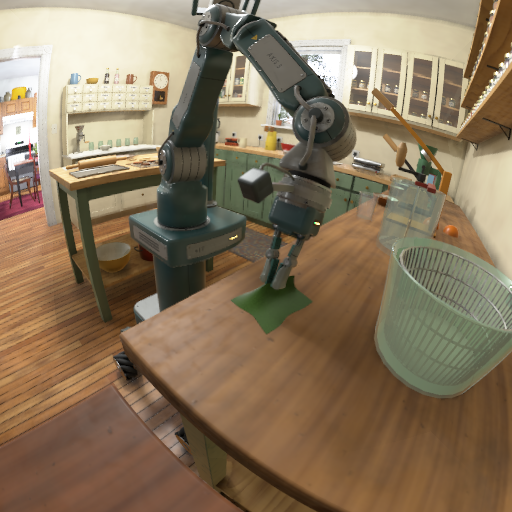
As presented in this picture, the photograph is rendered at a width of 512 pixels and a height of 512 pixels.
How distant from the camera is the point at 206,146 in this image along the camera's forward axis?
76.4cm

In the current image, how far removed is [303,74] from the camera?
10.73 inches

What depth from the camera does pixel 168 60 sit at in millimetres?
2889

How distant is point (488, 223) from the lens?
2.670 feet

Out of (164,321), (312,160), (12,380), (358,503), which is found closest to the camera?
(358,503)

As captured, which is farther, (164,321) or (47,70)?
(47,70)

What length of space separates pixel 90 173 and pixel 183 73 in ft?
10.399

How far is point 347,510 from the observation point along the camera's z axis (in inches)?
4.79

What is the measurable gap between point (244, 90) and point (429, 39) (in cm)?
227.7

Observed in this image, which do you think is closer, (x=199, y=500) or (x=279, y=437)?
(x=199, y=500)

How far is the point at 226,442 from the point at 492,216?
124.2 cm

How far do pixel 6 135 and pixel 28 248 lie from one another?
4.743 meters

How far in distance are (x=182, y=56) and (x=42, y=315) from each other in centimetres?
385.9

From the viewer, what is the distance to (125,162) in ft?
4.772

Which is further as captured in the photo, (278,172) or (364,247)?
(278,172)

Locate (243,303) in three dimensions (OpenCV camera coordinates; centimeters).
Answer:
(-1.7, 6.4, 34.8)

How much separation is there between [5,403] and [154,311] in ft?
3.430

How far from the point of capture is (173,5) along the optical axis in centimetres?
200.9

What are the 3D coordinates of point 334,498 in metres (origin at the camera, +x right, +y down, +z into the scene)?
(0.061, 0.190, 0.133)

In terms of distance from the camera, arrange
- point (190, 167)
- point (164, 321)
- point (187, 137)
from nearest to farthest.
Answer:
point (164, 321) < point (187, 137) < point (190, 167)

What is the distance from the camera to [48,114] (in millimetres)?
1999

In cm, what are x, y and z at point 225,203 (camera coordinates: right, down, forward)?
(-39.1, -67.3, 326.1)

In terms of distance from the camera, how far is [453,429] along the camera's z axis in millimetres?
174
